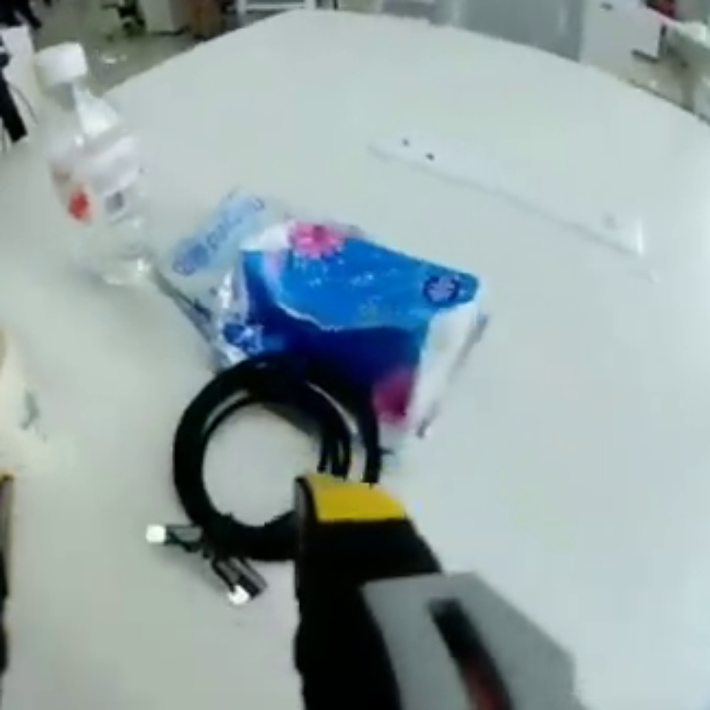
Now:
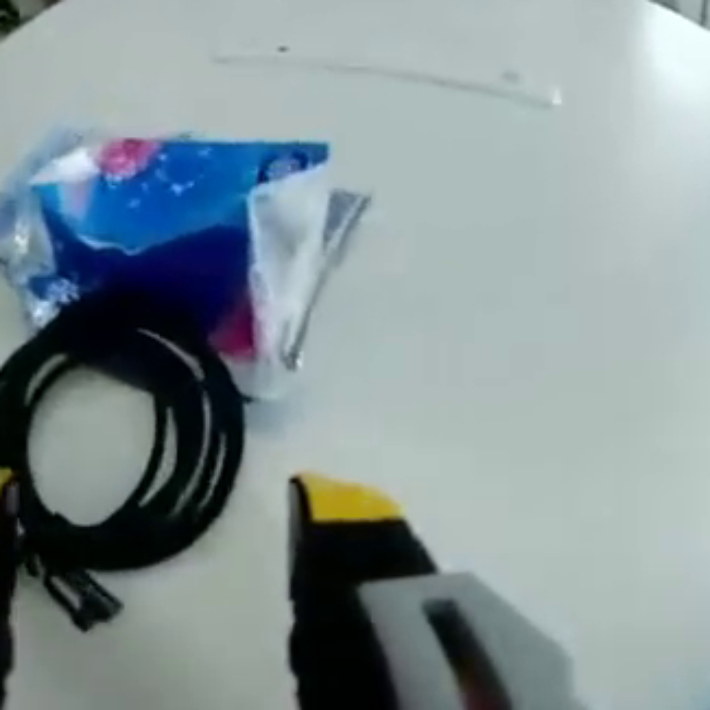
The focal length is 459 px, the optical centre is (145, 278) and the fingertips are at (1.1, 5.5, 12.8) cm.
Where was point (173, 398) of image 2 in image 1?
[334, 444]
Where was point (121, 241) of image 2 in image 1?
[316, 317]
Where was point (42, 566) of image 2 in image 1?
[212, 552]
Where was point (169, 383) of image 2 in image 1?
[333, 432]
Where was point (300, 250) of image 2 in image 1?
[448, 356]
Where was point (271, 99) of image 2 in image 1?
[418, 205]
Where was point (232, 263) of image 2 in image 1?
[400, 356]
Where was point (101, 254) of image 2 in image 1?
[297, 323]
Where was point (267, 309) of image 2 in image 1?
[416, 394]
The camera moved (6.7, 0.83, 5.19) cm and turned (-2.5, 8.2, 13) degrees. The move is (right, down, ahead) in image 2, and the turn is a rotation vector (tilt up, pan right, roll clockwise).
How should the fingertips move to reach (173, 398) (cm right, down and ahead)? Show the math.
Same point in image 1: (334, 444)
Lens distortion: too large to triangulate
Depth by eye ≈ 16.9 cm
Right of the camera = (x − centre x) × depth ÷ focal length = (173 − 145) × 16.9 ÷ 459 = 1.0 cm
Down from the camera = (y − centre y) × depth ÷ focal length = (398 − 278) × 16.9 ÷ 459 = 4.4 cm
From the fingertips = (right, down, depth) − fingertips = (1.0, 4.4, 16.9) − (1.1, 5.5, 12.8) = (-0.1, -1.1, 4.1) cm
Would the fingertips close on that exact spot? no
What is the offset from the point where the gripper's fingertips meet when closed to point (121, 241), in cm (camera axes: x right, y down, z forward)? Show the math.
Same point in image 1: (316, 317)
Lens distortion: too large to triangulate
Depth by eye ≈ 18.8 cm
Right of the camera = (x − centre x) × depth ÷ focal length = (121 − 145) × 18.8 ÷ 459 = -1.0 cm
Down from the camera = (y − centre y) × depth ÷ focal length = (241 − 278) × 18.8 ÷ 459 = -1.5 cm
From the fingertips = (right, down, depth) − fingertips = (-1.0, -1.5, 18.8) − (1.1, 5.5, 12.8) = (-2.1, -7.0, 6.0) cm
Would the fingertips close on that exact spot? no
